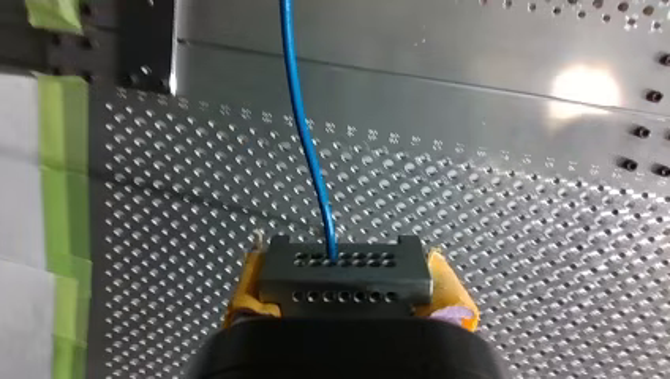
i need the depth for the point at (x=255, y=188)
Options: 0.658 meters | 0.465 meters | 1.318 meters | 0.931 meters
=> 0.465 meters
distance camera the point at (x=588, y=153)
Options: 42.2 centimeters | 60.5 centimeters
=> 42.2 centimeters
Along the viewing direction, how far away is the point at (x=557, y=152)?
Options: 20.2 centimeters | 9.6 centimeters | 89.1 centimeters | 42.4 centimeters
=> 42.4 centimeters
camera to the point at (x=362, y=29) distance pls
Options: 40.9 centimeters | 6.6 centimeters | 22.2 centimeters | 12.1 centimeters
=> 40.9 centimeters
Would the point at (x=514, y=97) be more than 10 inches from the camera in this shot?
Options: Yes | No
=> Yes
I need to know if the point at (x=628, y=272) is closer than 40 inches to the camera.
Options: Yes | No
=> Yes
